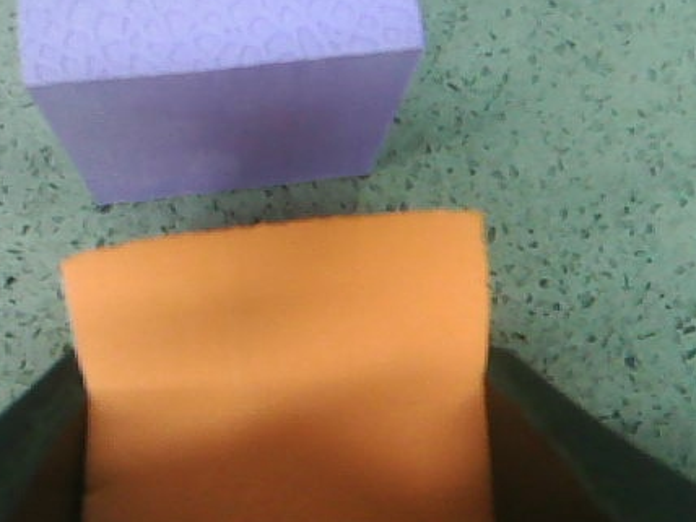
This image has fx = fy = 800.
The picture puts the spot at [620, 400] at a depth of 17.2 centimetres.
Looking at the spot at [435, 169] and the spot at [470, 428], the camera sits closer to the spot at [470, 428].
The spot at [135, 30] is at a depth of 11.6 centimetres.
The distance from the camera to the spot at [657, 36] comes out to 19.3 centimetres.
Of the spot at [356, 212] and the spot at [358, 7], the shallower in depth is the spot at [358, 7].
